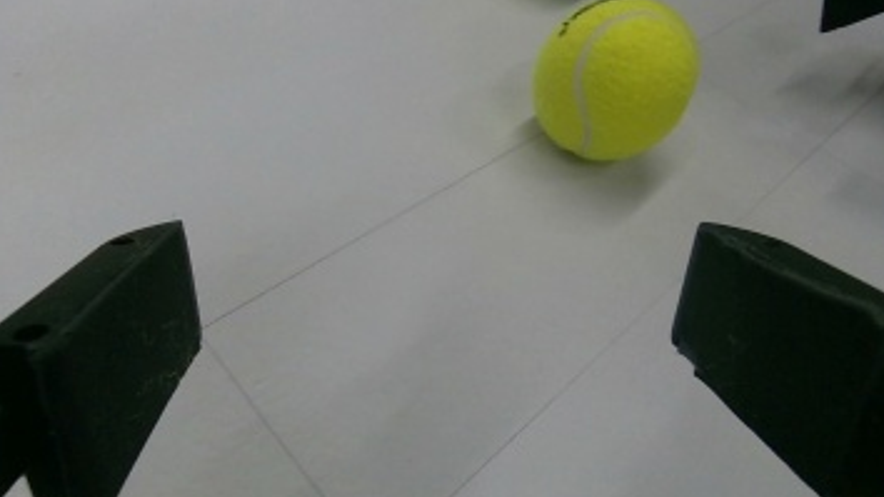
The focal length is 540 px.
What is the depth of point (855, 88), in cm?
32.6
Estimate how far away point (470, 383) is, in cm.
17.9
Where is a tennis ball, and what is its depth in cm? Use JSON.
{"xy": [618, 68], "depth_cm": 20.5}
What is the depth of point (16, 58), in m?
0.245
